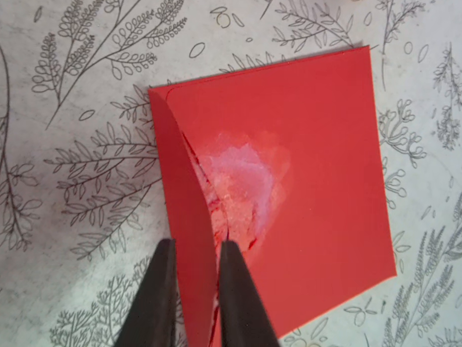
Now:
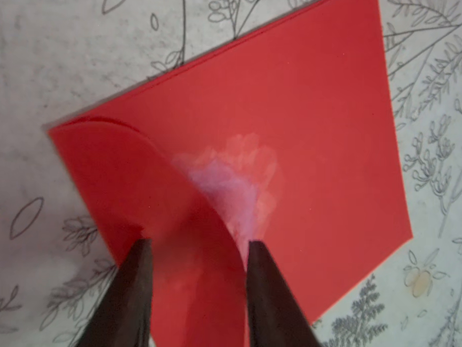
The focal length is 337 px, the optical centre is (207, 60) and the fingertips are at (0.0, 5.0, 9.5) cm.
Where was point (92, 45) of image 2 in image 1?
out of view
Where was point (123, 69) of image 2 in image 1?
out of view
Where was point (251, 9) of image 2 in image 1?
[74, 81]
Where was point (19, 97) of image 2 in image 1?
out of view
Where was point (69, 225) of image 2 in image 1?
out of view
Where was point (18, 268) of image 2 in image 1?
out of view
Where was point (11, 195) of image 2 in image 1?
out of view
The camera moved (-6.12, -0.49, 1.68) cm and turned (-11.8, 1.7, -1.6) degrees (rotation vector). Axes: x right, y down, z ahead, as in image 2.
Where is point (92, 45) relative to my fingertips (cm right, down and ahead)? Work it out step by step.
In image 1: out of view, so can't triangulate
Estimated depth ~ 8.1 cm
Right of the camera = (x - centre x) * depth / focal length = (92 - 207) * 8.1 / 337 = -2.8 cm
Down from the camera = (y - centre y) * depth / focal length = (45 - 60) * 8.1 / 337 = -0.4 cm
From the fingertips = (right, down, depth) - fingertips = (-2.8, -0.4, 8.1) - (0.0, 5.0, 9.5) = (-2.8, -5.4, -1.4) cm
Would the fingertips close on that exact spot? no
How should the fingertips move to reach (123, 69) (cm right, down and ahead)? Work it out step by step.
In image 1: out of view, so can't triangulate
Estimated depth ~ 8.5 cm
Right of the camera = (x - centre x) * depth / focal length = (123 - 207) * 8.5 / 337 = -2.1 cm
Down from the camera = (y - centre y) * depth / focal length = (69 - 60) * 8.5 / 337 = 0.2 cm
From the fingertips = (right, down, depth) - fingertips = (-2.1, 0.2, 8.5) - (0.0, 5.0, 9.5) = (-2.1, -4.8, -1.0) cm
Would the fingertips close on that exact spot? no
